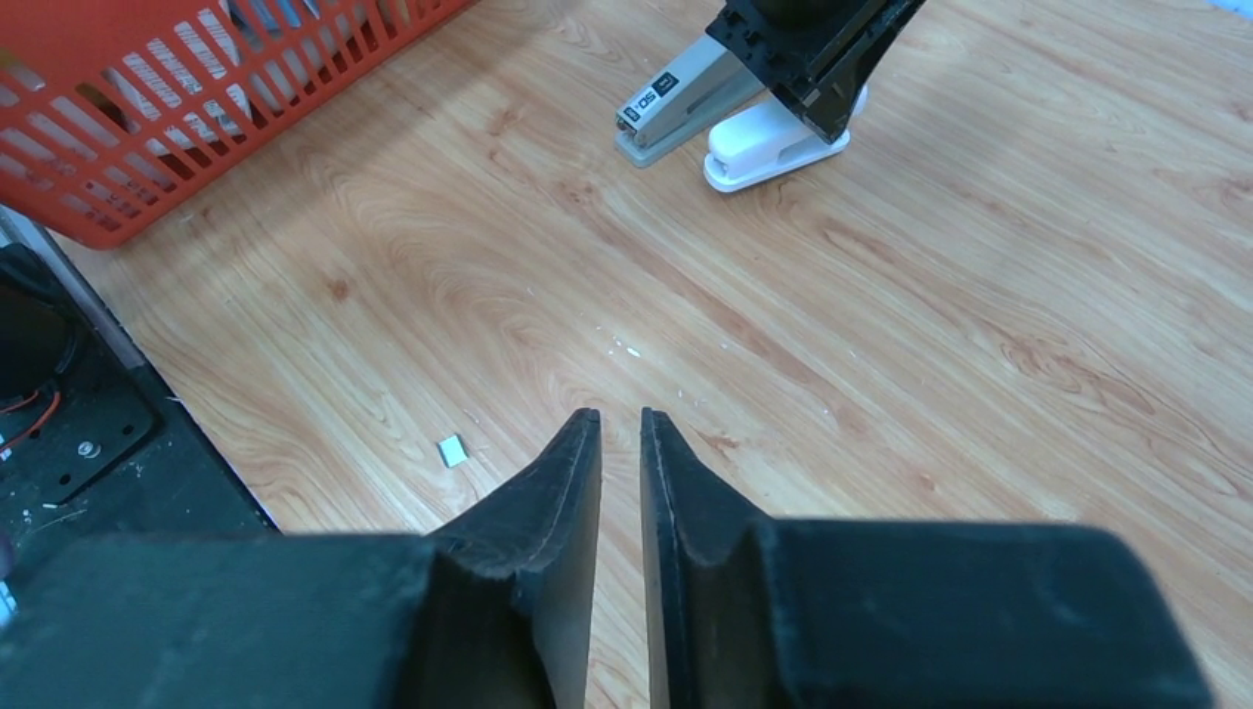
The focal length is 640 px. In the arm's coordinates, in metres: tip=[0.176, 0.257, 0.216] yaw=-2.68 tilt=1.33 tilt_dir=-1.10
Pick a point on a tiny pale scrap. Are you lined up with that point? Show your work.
Tiny pale scrap: at (452, 451)
Where the gripper would land if lowered vertically: (638, 556)
Gap right in the picture ≈ -0.105 m
Gap up in the picture ≈ 0.059 m
Picture right, in the arm's axes = (cos(yaw), sin(yaw)) = (cos(-2.68), sin(-2.68)) = (-0.895, -0.445)
Picture up, in the arm's axes = (-sin(yaw), cos(yaw)) = (0.445, -0.895)
Move = gap right × picture right + gap up × picture up = -0.105 × (-0.895, -0.445) + 0.059 × (0.445, -0.895) = (0.120, -0.006) m
Goal = tip + move = (0.176, 0.257) + (0.120, -0.006) = (0.296, 0.251) m
Distance to move = √(0.120² + (-0.006)²) = 0.120 m
Lined up (within 0.02 m)? 0.120 ≥ 0.02, so no
